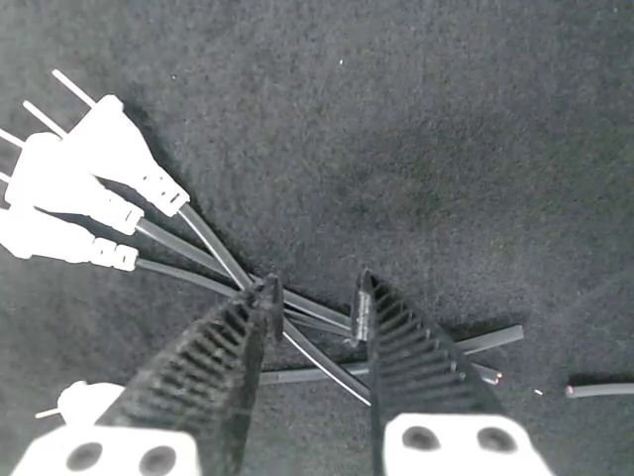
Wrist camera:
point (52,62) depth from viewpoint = 0.137 m.
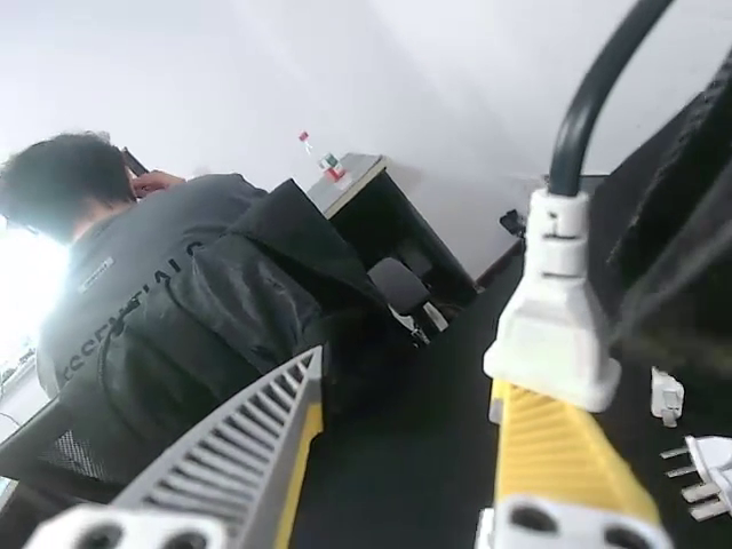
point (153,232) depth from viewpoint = 0.586 m.
